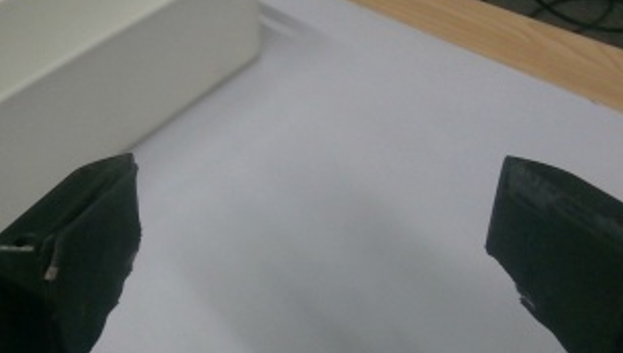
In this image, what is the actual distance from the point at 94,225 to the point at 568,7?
5.589 feet

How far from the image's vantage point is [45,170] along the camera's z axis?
258 mm

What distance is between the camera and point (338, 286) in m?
0.247

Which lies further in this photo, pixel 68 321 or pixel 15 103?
pixel 15 103

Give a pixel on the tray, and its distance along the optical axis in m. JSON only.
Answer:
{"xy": [92, 96], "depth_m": 0.255}

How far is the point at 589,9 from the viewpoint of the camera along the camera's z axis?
143.3 cm

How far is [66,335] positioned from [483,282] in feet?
0.734

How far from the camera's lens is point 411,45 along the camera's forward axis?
0.366 meters

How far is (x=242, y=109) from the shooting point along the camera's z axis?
331mm

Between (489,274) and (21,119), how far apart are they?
0.266m

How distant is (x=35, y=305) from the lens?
0.197 ft

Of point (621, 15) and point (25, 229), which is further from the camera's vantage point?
point (621, 15)

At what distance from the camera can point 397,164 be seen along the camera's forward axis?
0.294 meters

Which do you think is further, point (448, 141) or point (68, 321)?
point (448, 141)

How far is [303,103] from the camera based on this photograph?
332 millimetres

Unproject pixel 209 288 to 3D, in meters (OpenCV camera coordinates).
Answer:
(-0.057, 0.063, 0.247)

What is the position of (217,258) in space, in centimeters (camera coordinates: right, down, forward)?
(-5.5, 4.8, 25.8)

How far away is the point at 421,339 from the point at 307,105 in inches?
7.01
